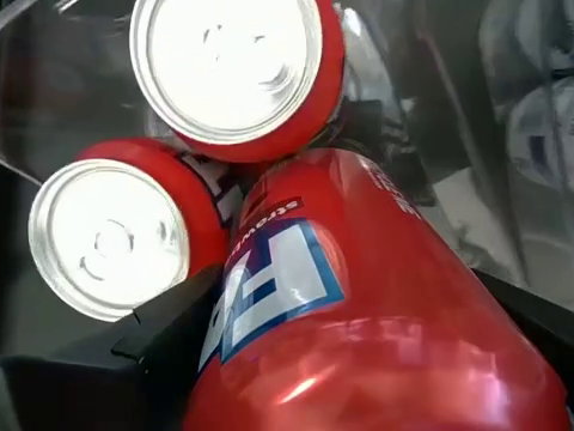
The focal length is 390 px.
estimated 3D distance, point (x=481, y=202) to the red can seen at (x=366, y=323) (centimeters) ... 20.4
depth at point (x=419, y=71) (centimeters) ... 21.9
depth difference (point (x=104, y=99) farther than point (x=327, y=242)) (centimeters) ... 17.4
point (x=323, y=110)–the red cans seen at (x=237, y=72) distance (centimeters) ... 2.6
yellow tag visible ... No.
